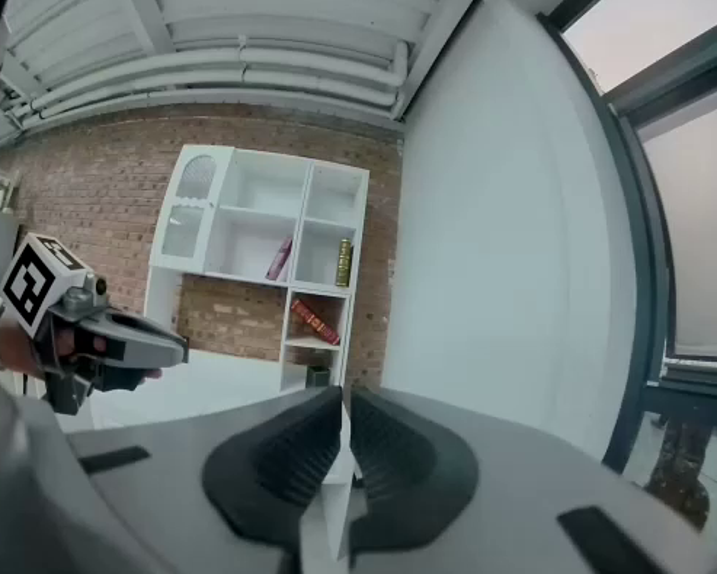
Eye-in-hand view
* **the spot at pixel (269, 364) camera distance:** 1.131 m
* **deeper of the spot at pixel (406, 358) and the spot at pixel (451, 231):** The spot at pixel (406, 358)
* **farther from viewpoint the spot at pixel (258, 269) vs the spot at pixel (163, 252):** The spot at pixel (258, 269)
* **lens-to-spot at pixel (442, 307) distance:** 0.855 m
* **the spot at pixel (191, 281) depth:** 1.103 m
